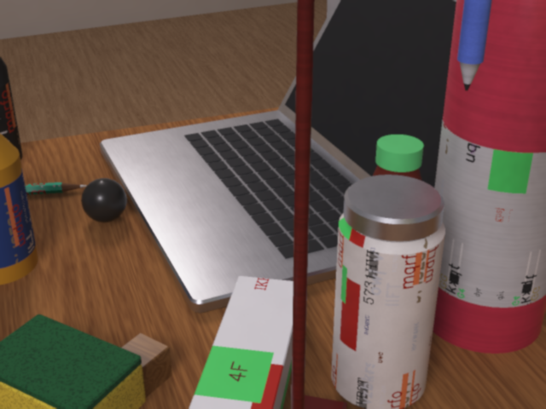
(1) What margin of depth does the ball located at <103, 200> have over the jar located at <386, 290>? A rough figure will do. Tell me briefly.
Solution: Around 9 inches deeper.
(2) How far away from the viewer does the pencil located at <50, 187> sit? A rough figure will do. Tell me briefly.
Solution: Looks like 29 inches.
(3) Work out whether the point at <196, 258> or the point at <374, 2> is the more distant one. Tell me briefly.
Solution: It's the point at <374, 2>.
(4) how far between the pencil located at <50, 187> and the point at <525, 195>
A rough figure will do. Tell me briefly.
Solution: My estimate is 18 inches.
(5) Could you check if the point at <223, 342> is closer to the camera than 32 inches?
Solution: Yep.
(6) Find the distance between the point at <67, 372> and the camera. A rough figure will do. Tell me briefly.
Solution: It's roughly 18 inches from the lens.
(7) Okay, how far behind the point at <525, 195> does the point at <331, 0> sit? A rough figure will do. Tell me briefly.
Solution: Something like 87 inches.
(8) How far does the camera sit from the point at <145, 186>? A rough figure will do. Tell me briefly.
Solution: That's 29 inches.
